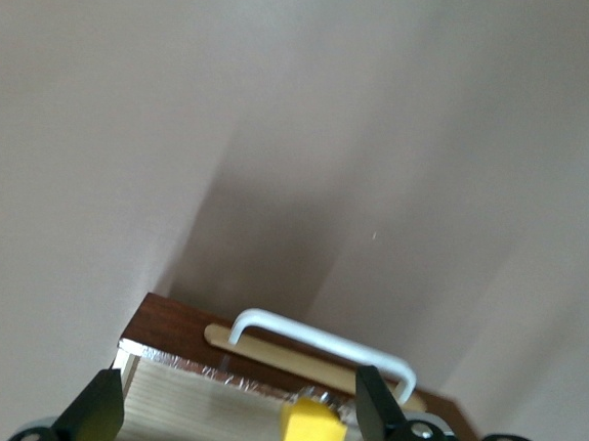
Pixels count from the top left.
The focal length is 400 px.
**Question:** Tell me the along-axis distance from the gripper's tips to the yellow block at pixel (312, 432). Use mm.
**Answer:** 147 millimeters

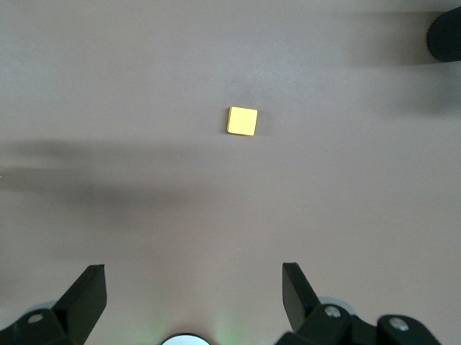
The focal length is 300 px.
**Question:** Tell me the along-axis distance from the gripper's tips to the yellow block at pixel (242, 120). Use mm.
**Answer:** 423 millimeters

